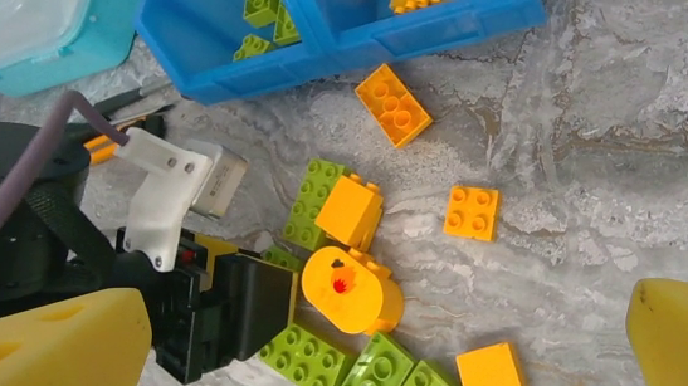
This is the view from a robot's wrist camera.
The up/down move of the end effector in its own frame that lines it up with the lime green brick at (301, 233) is 14.9 cm down.
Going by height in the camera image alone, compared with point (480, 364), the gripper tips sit higher.
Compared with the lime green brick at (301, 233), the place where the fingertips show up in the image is lower.
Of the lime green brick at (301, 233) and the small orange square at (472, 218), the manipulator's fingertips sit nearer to the small orange square.
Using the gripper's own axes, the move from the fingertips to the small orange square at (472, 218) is 5.5 cm to the right, 11.3 cm down and 18.2 cm forward.
